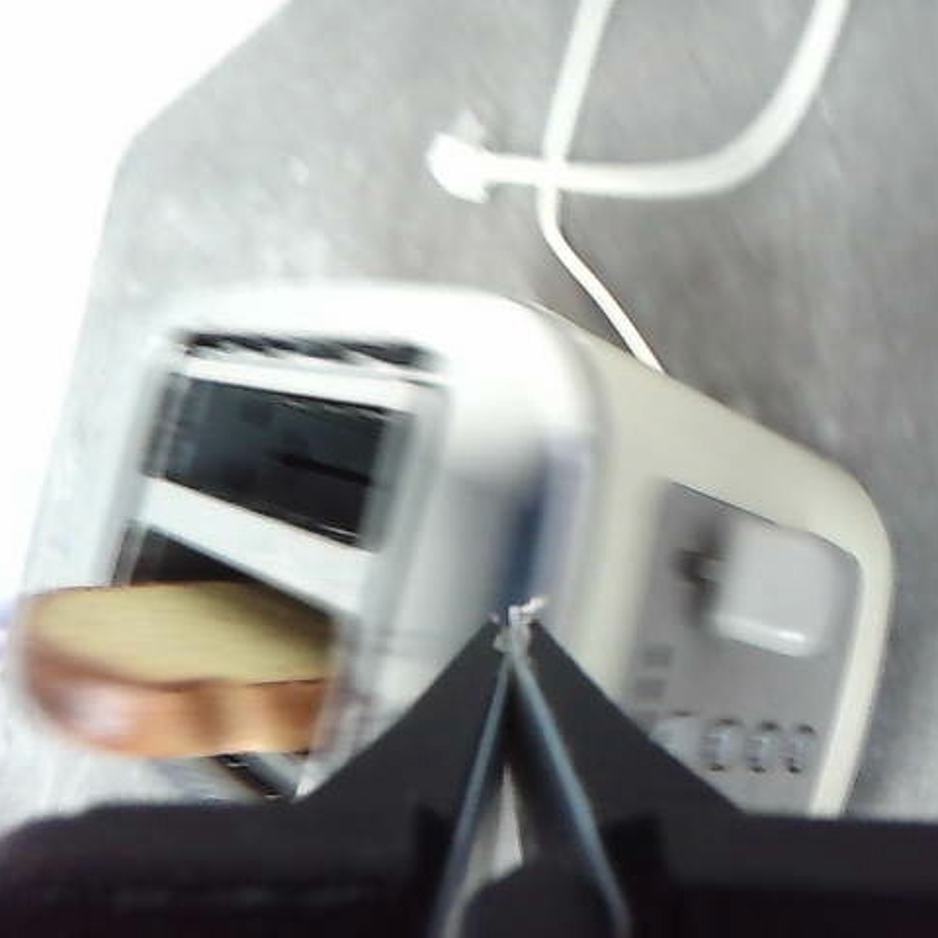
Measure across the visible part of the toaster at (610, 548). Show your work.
Physical size ≈ 27.6 cm
Endpoints: (101, 534), (891, 557)
Size in the image = √((891 − 101)² + (557 − 534)²) = 790 px
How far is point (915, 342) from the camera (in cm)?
31.5
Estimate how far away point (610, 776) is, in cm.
8.6
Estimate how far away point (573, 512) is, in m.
0.174
